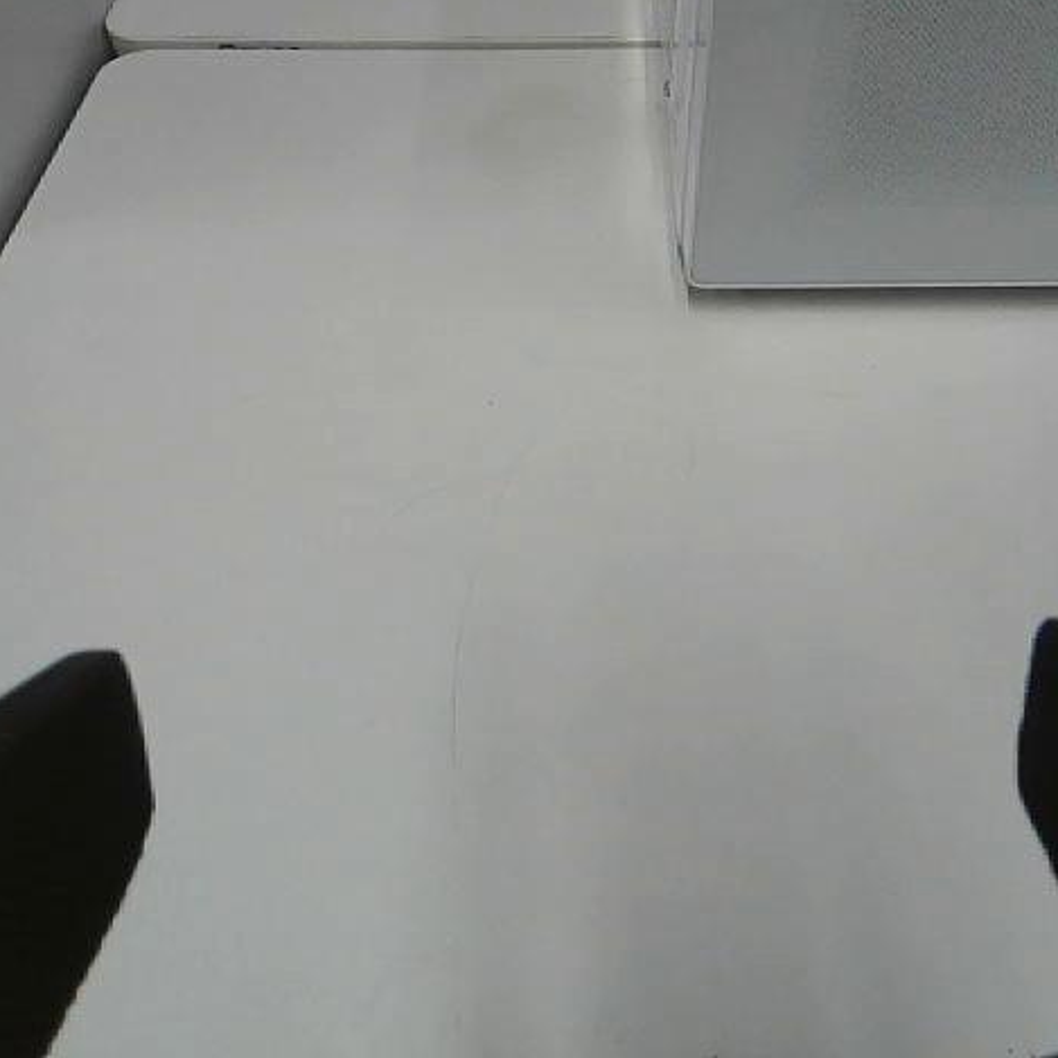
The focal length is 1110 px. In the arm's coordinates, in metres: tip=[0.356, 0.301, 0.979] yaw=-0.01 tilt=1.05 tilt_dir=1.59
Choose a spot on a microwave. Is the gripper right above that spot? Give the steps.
Microwave: at (885, 131)
Where the gripper would land: below the image
Offset right in the image ≈ 0.121 m
Offset up in the image ≈ 0.357 m
Image right, in the arm's axes = (cos(yaw), sin(yaw)) = (cos(-0.01), sin(-0.01)) = (1.000, -0.010)
Image up, in the arm's axes = (-sin(yaw), cos(yaw)) = (0.010, 1.000)
Move = offset right · image right + offset up · image up = 0.121 · (1.000, -0.010) + 0.357 · (0.010, 1.000) = (0.125, 0.356) m
Goal = tip + move = (0.356, 0.301) + (0.125, 0.356) = (0.481, 0.657) m
Distance to move = √(0.125² + 0.356²) = 0.377 m
Lined up (within 0.02 m)? 0.377 ≥ 0.02, so no
